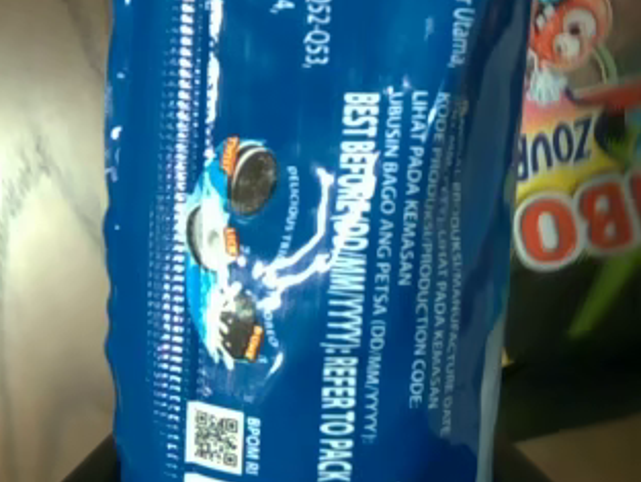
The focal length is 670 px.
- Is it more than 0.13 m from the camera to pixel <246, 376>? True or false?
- false
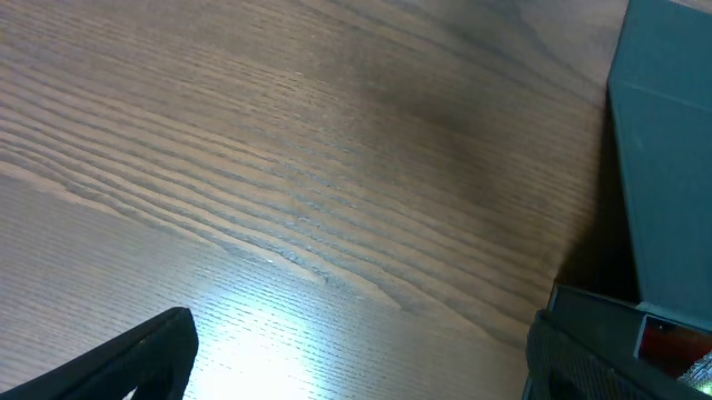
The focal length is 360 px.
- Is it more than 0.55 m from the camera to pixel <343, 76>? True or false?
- false
